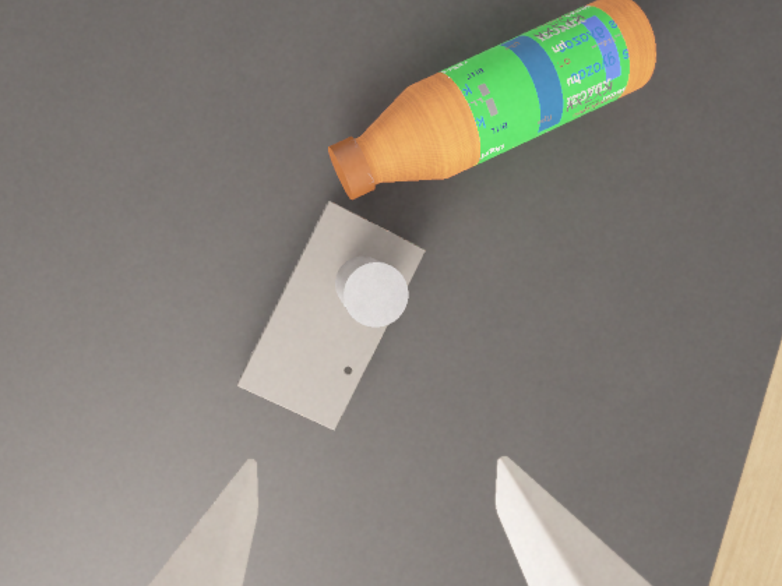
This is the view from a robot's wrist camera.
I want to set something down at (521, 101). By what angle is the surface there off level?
roughly 14 deg
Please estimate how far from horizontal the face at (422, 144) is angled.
roughly 25 deg
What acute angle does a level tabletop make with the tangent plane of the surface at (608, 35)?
roughly 11 deg
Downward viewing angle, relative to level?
roughly 78 deg
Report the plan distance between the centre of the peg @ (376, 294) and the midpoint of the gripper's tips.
roughly 40 mm
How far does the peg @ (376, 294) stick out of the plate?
roughly 49 mm
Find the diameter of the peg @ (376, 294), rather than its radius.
roughly 29 mm
